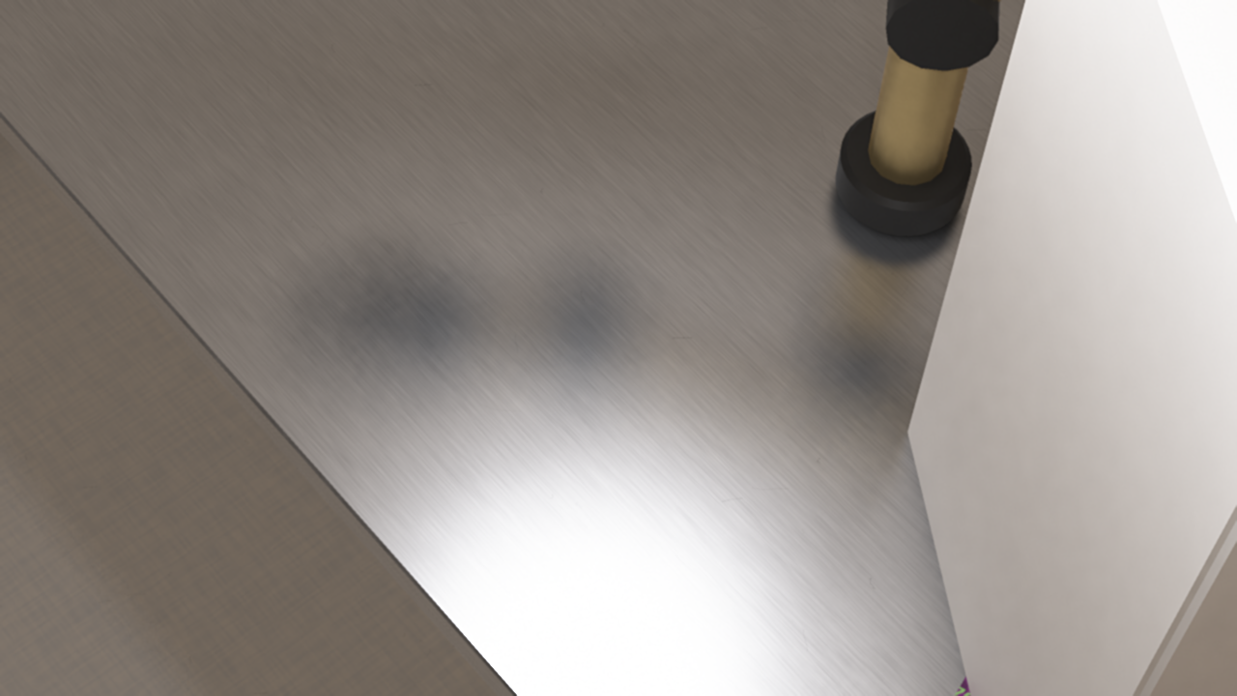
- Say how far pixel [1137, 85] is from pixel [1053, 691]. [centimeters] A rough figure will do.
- 34 centimeters
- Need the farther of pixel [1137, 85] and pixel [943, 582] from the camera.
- Pixel [943, 582]
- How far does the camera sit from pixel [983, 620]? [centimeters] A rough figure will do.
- 122 centimeters
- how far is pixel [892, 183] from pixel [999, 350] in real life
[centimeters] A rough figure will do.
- 31 centimeters
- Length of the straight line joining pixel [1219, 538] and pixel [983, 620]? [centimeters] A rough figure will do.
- 38 centimeters
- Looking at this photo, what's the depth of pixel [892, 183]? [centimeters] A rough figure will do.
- 142 centimeters
